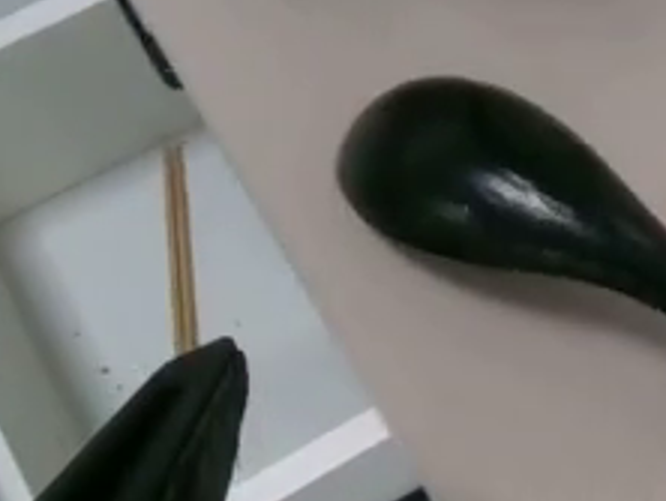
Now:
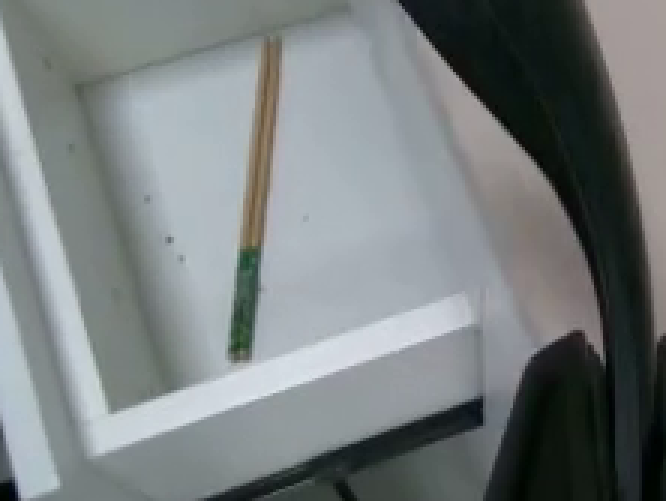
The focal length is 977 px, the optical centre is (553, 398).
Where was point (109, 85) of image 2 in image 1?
[18, 222]
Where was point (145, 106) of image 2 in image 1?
[56, 238]
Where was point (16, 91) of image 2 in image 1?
out of view
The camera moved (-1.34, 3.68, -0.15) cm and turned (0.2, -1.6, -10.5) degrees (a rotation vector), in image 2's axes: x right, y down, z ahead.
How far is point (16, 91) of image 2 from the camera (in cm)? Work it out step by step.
Match in image 1: out of view, so can't triangulate
Estimated depth ≈ 50.8 cm
